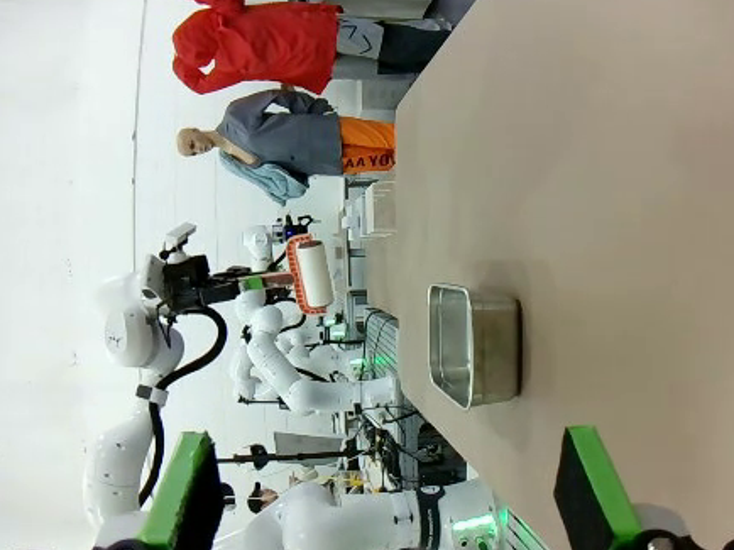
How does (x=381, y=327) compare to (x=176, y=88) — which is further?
(x=176, y=88)

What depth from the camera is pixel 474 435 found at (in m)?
0.75

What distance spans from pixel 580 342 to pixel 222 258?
4078 mm

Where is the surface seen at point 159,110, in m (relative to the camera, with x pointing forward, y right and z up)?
(4.244, -1.535, 1.207)

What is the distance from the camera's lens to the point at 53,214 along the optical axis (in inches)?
161.37

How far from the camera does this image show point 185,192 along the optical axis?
14.101 ft

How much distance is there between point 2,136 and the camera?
13.149 feet

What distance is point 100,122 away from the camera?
416.1 centimetres

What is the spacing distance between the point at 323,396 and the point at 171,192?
8.719 feet

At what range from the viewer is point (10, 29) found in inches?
158.02

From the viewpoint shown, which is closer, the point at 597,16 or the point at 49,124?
the point at 597,16

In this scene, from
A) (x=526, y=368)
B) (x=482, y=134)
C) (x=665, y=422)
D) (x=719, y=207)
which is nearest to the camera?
(x=719, y=207)

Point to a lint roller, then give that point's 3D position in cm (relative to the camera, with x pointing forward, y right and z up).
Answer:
(308,276), at (98.4, -9.4, -0.3)

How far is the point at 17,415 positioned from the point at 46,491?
617 millimetres

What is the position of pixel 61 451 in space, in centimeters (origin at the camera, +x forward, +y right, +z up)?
(409.0, -230.9, -130.5)

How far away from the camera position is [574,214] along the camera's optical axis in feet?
1.59

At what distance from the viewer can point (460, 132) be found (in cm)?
79.6

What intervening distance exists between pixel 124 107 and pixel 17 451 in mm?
2700

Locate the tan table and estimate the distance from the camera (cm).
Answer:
(702,119), 31.1 cm
